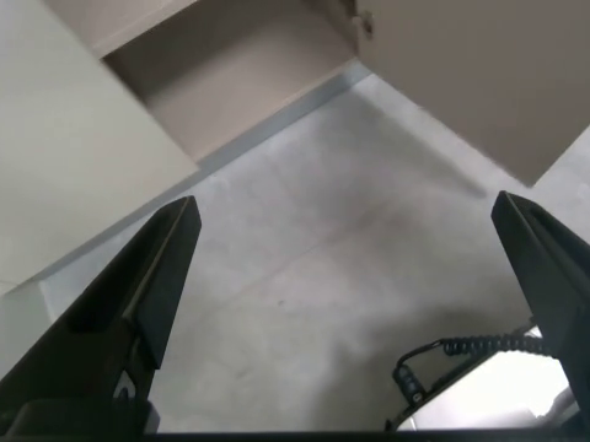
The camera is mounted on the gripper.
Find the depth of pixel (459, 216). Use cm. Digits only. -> 76.8
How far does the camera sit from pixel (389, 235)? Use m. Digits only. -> 0.785
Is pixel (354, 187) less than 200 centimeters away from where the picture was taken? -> yes
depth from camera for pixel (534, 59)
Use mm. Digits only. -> 431
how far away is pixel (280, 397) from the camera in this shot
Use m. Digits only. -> 0.731
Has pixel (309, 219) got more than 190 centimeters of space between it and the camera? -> no
